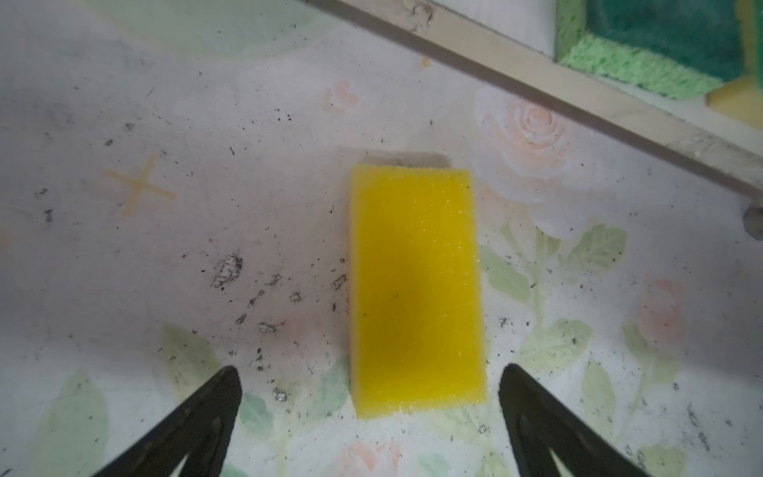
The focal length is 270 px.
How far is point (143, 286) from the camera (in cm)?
13.2
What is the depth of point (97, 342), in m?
0.126
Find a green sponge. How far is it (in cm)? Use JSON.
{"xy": [663, 45], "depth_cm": 9.9}
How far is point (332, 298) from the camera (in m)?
0.148
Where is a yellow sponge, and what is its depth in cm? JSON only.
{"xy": [417, 345], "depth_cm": 13.2}
